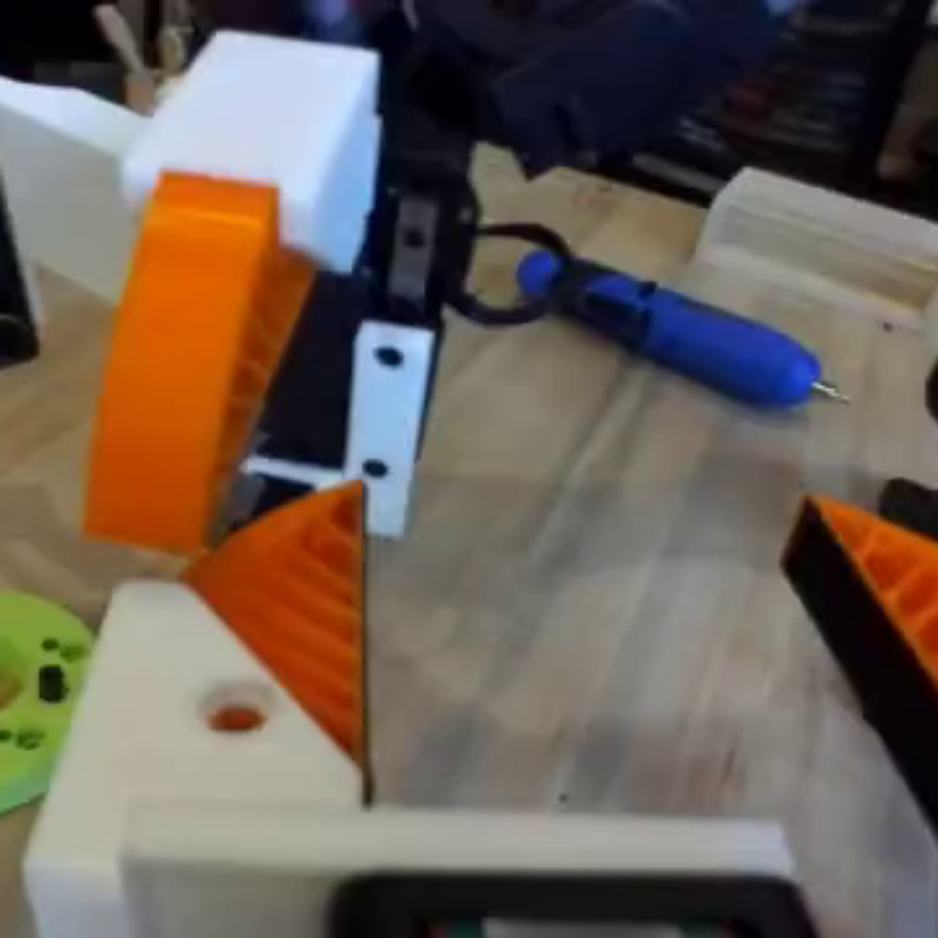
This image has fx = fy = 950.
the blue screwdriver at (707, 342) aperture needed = 4.2cm
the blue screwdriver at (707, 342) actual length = 22.4cm
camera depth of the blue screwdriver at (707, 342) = 57.5cm
